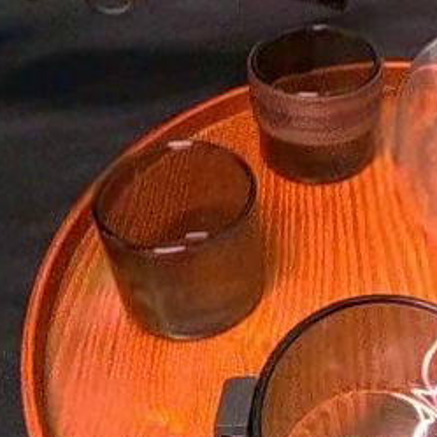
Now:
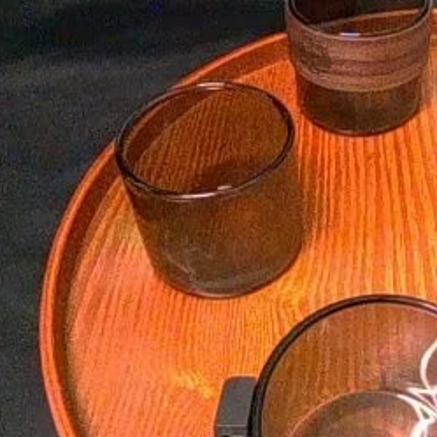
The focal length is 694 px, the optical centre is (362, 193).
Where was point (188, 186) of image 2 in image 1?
[158, 235]
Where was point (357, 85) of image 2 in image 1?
[315, 139]
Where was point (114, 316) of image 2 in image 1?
[90, 359]
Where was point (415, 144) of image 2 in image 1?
[369, 192]
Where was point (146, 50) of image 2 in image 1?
[116, 100]
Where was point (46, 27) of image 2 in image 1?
[19, 78]
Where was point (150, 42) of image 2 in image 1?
[120, 94]
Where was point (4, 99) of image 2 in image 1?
out of view
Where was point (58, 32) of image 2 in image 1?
[31, 83]
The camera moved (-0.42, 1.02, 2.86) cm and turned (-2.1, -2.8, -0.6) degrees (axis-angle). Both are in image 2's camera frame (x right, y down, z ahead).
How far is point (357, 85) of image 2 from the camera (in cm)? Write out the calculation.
Same point in image 1: (315, 139)
Lens distortion: small
Without the rotation = (315, 139) rotated by (2.1, 2.8, 0.6) degrees = (350, 113)
Parallax in y = 113 - 85 = 28 px
Pixels from centre = 113 - 193 = -80 px
Depth = (focal length * move down - pixels from centre * move ahead) / parallax = (694 * 1.02 - (-80) * 2.86) / 28 = (707.88 - (-228.8)) / 28 = 936.68 / 28 = 33.5 cm
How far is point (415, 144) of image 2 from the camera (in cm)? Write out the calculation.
Same point in image 1: (369, 192)
Lens distortion: small
Without the rotation = (369, 192) rotated by (2.1, 2.8, 0.6) degrees = (403, 167)
Parallax in y = 167 - 144 = 23 px
Pixels from centre = 167 - 193 = -26 px
Depth = (focal length * move down - pixels from centre * move ahead) / parallax = (694 * 1.02 - (-26) * 2.86) / 23 = (707.88 - (-74.36)) / 23 = 782.24 / 23 = 34.0 cm
